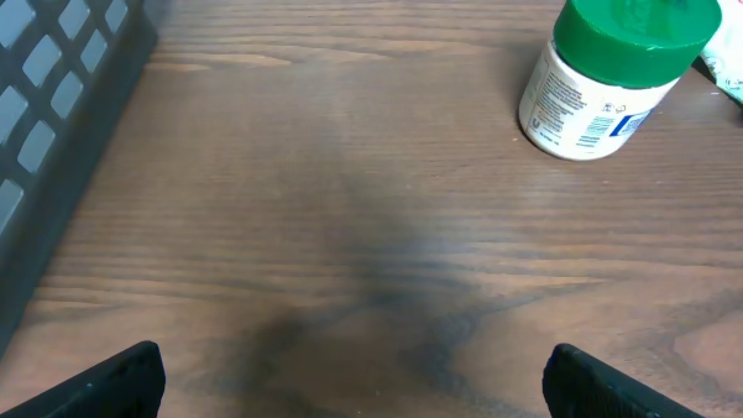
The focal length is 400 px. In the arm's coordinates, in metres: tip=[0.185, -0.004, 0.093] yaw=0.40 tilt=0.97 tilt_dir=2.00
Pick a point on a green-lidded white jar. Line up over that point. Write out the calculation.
Green-lidded white jar: pixel (608, 74)
Spot straight below the gripper: (355, 406)
Gap right in the picture ≈ 0.122 m
Gap up in the picture ≈ 0.140 m
Picture right, in the arm's axes = (cos(yaw), sin(yaw)) = (cos(0.40), sin(0.40)) = (0.921, 0.389)
Picture up, in the arm's axes = (-sin(yaw), cos(yaw)) = (-0.389, 0.921)
Move = gap right × picture right + gap up × picture up = 0.122 × (0.921, 0.389) + 0.140 × (-0.389, 0.921) = (0.058, 0.176) m
New position = tip + move = (0.185, -0.004) + (0.058, 0.176) = (0.243, 0.172) m
Distance to move = √(0.058² + 0.176²) = 0.185 m
Already lined up (within 0.02 m)? 0.185 ≥ 0.02, so no
